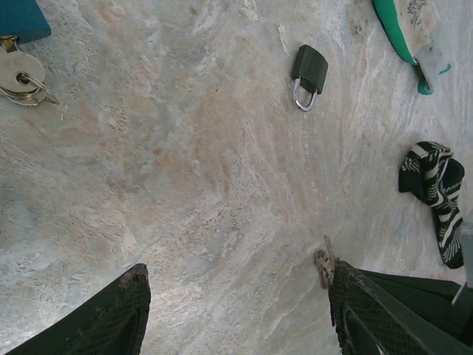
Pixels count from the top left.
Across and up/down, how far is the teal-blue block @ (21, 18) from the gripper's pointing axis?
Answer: 93 millimeters left and 77 millimeters up.
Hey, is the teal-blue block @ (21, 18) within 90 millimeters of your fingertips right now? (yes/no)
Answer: No.
